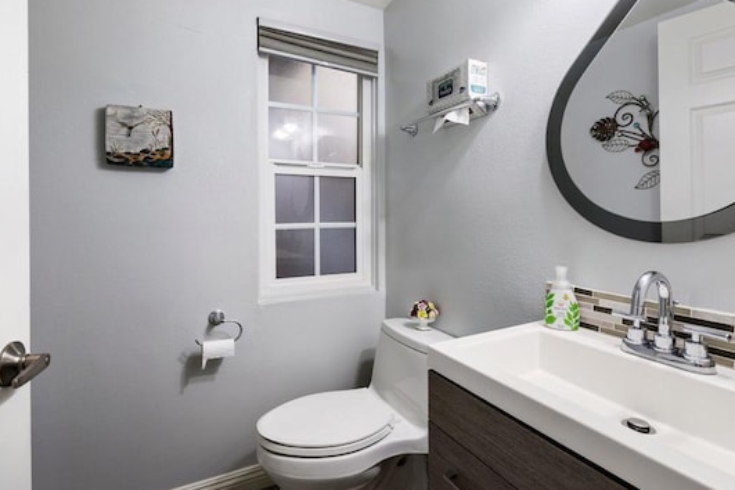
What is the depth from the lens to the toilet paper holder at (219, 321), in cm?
164.4
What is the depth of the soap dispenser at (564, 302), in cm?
106.1
